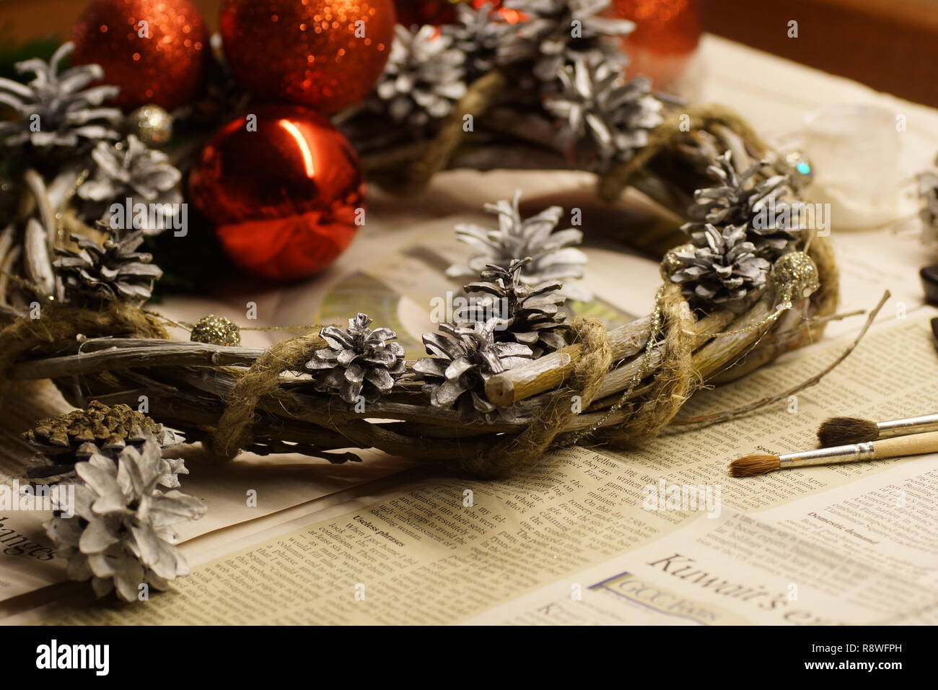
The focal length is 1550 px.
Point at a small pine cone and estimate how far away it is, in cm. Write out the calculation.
Position in the image: (124, 523)
Opposite edges: (107, 592), (150, 439)
Size in the image = sqrt((150 - 107)^2 + (592 - 439)^2) = 159 px
Real size: about 4.7 cm
Distance from the camera = focal length * real size / size in the image = 1550 * 4.7 / 159 = 45.8 cm
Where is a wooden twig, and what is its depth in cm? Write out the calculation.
Position in the image: (789, 392)
Opposite edges: (671, 425), (890, 296)
Size in the image = sqrt((890 - 671)^2 + (425 - 296)^2) = 254 px
Real size: about 8.8 cm
Distance from the camera = focal length * real size / size in the image = 1550 * 8.8 / 254 = 53.7 cm
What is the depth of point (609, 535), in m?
0.479
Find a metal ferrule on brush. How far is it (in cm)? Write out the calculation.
Position in the image: (827, 455)
Opposite edges: (778, 462), (872, 450)
Size in the image = sqrt((872 - 778)^2 + (462 - 450)^2) = 95 px
Real size: about 3.1 cm
Distance from the camera = focal length * real size / size in the image = 1550 * 3.1 / 95 = 50.6 cm
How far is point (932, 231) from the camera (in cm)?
64.1
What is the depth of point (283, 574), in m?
0.467
